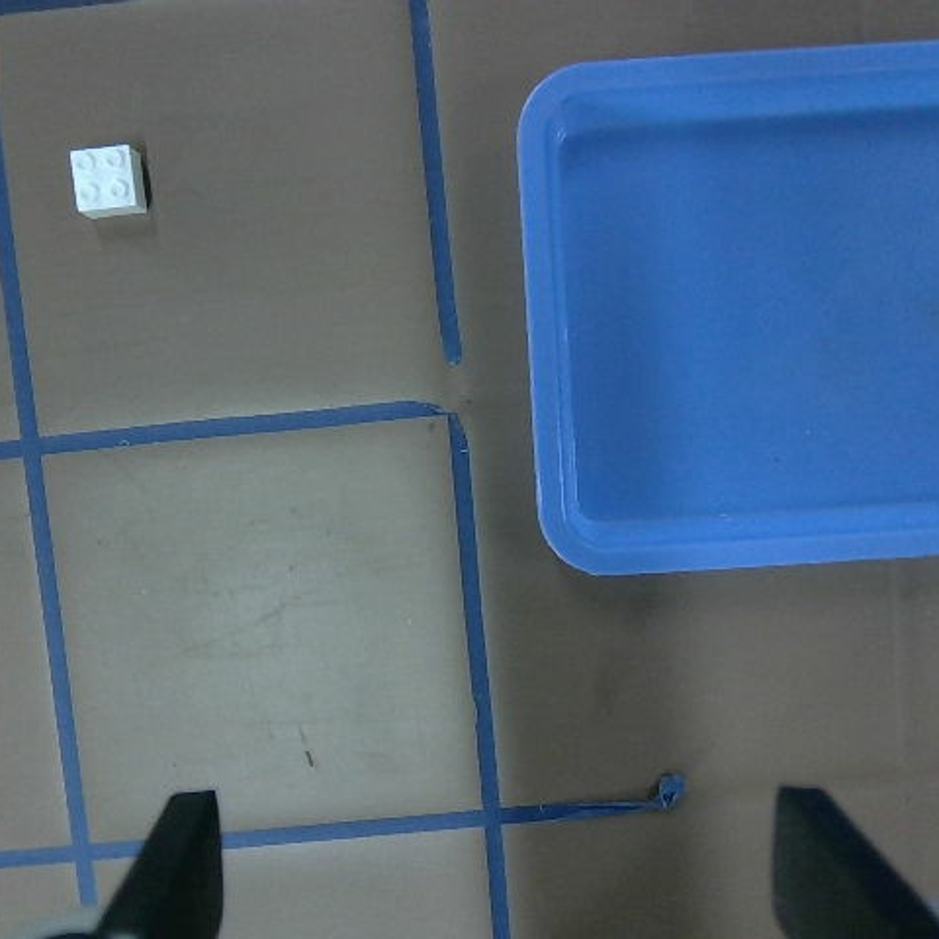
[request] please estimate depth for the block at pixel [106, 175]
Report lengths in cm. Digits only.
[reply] 48
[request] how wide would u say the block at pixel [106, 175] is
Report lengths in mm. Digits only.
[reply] 35
